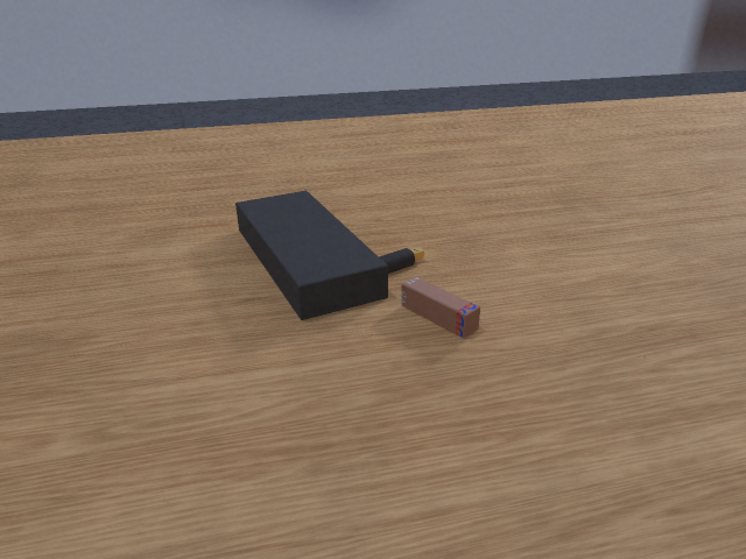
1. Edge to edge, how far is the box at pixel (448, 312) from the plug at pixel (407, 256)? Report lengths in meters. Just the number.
0.04
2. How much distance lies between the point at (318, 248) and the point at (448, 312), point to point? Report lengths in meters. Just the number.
0.11
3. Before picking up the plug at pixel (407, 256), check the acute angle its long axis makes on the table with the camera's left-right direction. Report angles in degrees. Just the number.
34
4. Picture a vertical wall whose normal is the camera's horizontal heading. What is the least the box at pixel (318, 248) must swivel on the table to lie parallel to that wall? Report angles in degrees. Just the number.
64
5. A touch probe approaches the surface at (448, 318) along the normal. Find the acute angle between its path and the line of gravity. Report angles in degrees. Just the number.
90
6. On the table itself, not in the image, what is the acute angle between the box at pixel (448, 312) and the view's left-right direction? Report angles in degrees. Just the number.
47
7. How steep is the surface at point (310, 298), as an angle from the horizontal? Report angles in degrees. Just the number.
90
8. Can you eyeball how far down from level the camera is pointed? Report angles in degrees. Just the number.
29
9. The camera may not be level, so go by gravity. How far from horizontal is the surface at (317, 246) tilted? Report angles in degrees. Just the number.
0
